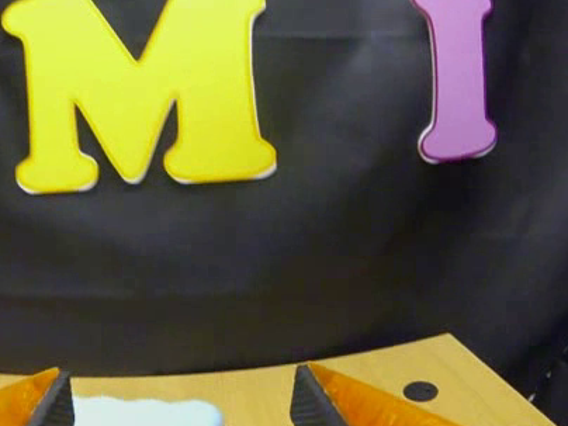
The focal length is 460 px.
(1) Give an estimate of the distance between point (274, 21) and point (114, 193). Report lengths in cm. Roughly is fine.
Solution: Around 33 cm, point to point.
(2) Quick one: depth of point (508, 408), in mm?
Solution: Maybe 537 mm.
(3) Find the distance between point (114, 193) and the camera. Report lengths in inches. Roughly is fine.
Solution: The depth is 21 in.
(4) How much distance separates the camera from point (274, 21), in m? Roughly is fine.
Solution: Close to 0.53 m.
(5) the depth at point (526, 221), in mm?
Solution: About 697 mm from the camera.
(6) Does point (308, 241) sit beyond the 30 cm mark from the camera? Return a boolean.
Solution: True
